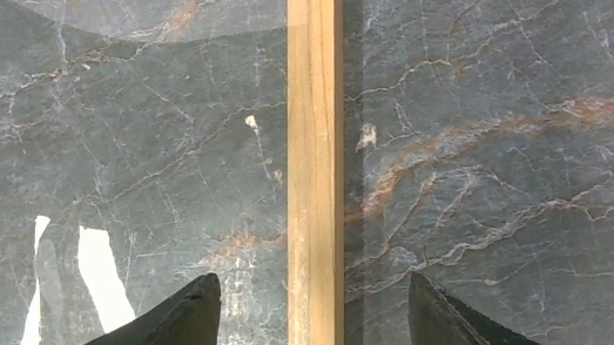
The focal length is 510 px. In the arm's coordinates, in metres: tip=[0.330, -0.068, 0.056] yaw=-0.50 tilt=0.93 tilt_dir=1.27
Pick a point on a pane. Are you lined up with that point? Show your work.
Pane: pixel (54, 86)
Spot straight below the gripper: (344, 273)
Offset right in the image: about -0.136 m
Offset up in the image: about 0.083 m
Image right, in the arm's axes = (cos(yaw), sin(yaw)) = (cos(-0.50), sin(-0.50)) = (0.878, -0.479)
Image up, in the arm's axes = (-sin(yaw), cos(yaw)) = (0.479, 0.878)
Move = offset right * image right + offset up * image up = -0.136 * (0.878, -0.479) + 0.083 * (0.479, 0.878) = (-0.080, 0.138) m
Target = tip + move = (0.330, -0.068) + (-0.080, 0.138) = (0.250, 0.070) m
Length of the move = sqrt((-0.080)^2 + 0.138^2) = 0.160 m
Lined up (within 0.02 m)? 0.160 >= 0.02, so no
